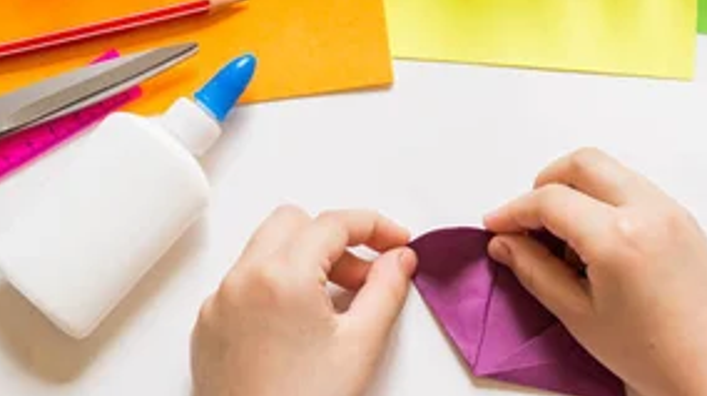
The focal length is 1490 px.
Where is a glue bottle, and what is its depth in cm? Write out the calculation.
Location: (118, 207)
Edges: (31, 300), (255, 58)
Span in pixels = √((255 − 31)² + (300 − 58)²) = 330 px
Real span ≈ 14.5 cm
Depth = focal length × real span ÷ span in pixels = 1490 × 14.5 ÷ 330 = 65.5 cm
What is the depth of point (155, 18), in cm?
69.2
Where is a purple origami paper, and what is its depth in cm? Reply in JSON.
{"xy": [504, 320], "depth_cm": 67.3}
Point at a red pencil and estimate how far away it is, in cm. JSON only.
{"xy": [60, 38], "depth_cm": 69.0}
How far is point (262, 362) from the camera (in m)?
0.630
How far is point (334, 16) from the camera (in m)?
0.698
